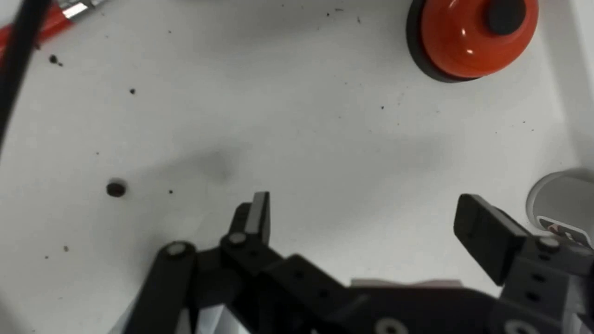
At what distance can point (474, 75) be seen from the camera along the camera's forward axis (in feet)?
0.69

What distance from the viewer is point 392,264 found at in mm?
272

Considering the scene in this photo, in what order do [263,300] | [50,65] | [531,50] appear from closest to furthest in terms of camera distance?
[263,300], [50,65], [531,50]

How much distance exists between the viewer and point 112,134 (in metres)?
0.22

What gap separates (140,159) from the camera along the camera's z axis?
22.5cm

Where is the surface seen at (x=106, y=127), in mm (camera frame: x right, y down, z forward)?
(-122, -26, 217)

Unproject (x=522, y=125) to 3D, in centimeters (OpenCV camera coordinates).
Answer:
(17.0, -3.2, 25.8)

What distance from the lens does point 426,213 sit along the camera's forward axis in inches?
10.41

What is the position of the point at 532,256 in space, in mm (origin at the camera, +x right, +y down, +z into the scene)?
(74, 28, 107)

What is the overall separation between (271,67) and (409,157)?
11.9 cm

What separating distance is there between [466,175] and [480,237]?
0.439ft

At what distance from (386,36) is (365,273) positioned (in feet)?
0.58

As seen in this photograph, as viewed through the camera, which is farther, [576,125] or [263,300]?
[576,125]

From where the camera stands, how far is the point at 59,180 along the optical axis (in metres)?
0.22

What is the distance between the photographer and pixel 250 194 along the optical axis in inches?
9.47

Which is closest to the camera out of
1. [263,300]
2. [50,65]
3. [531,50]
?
[263,300]

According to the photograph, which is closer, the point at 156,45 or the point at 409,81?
the point at 156,45

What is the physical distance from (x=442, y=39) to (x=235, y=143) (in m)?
0.14

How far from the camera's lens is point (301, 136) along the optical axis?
0.24m

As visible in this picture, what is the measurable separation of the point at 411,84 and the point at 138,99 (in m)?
0.18

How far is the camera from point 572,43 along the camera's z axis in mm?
240

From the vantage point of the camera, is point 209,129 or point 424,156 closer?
point 209,129
